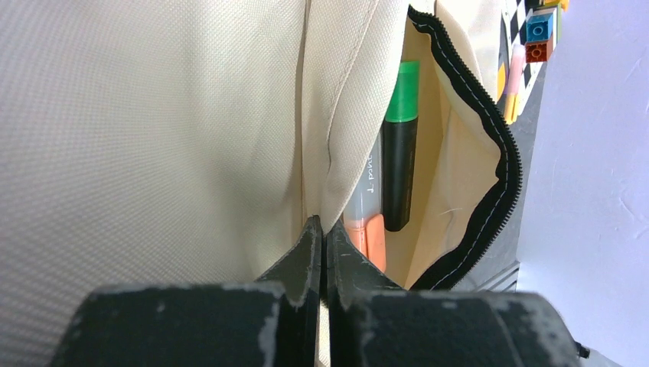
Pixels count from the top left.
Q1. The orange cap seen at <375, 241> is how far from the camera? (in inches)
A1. 7.3 in.

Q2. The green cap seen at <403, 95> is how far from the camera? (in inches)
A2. 6.9 in.

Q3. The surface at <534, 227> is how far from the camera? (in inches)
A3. 28.1 in.

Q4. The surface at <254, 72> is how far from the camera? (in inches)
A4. 5.1 in.

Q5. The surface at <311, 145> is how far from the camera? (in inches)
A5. 5.7 in.

